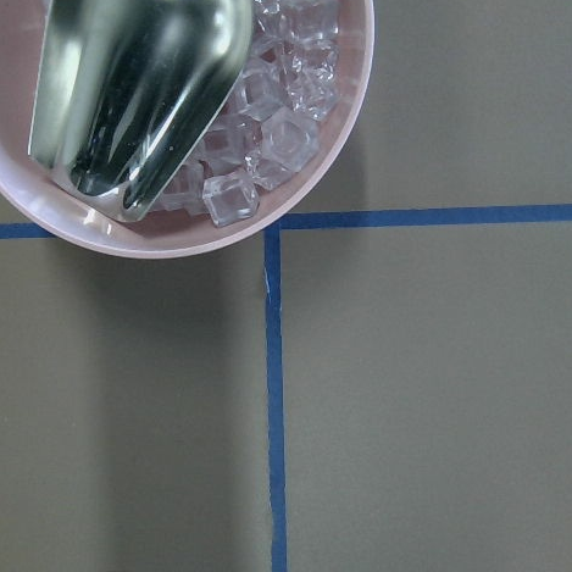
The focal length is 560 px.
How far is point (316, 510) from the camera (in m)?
0.358
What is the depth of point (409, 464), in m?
0.351
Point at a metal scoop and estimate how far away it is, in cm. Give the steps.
Location: (125, 89)
Opposite edges: (38, 83), (221, 109)
Size in the image = sqrt((221 - 38)^2 + (109 - 83)^2) = 185 px
Physical size: about 9.4 cm
Depth = focal length * physical size / size in the image = 560 * 9.4 / 185 = 28.5 cm
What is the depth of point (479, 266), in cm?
34.1
